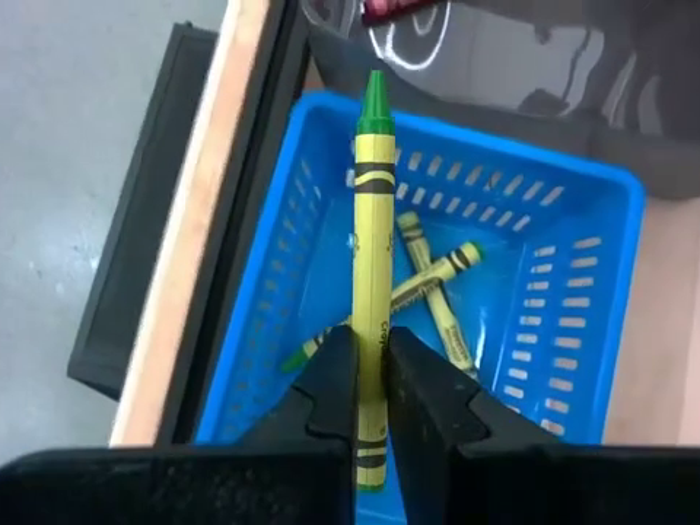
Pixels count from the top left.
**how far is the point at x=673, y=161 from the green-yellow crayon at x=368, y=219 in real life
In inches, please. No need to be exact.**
About 5 inches apart.

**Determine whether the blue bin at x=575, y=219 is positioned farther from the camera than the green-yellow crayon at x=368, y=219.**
yes

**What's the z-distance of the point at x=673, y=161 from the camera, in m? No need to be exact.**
The camera is 0.17 meters from the point at x=673, y=161.

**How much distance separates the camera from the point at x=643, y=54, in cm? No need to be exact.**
Depth: 22 centimeters.

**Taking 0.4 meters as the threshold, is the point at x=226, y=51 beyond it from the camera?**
no

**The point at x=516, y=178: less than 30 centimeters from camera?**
yes

